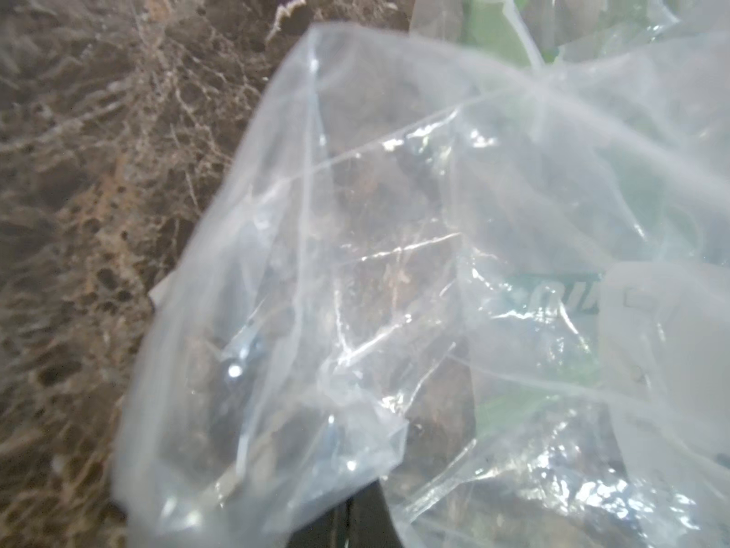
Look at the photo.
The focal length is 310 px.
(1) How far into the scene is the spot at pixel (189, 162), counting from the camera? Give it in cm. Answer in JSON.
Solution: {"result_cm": 9.4}
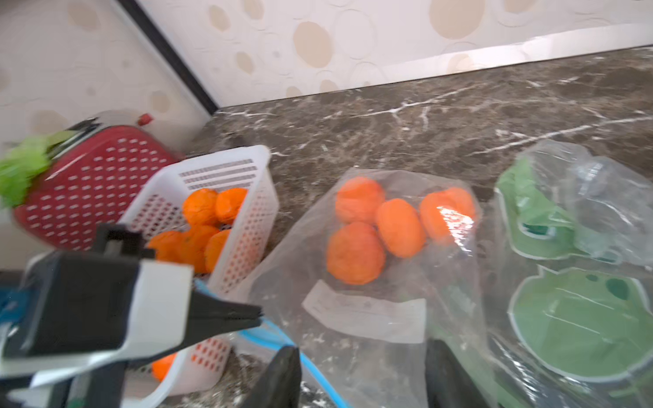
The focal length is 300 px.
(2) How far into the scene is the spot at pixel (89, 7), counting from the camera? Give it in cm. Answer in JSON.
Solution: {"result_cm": 74.4}
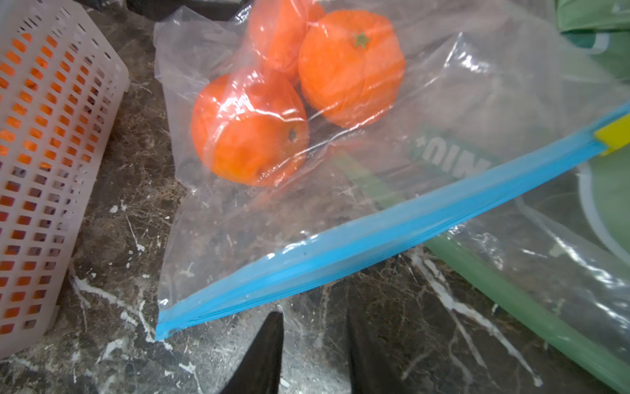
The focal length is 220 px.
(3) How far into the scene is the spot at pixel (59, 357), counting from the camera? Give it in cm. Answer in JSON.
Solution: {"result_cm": 18.6}
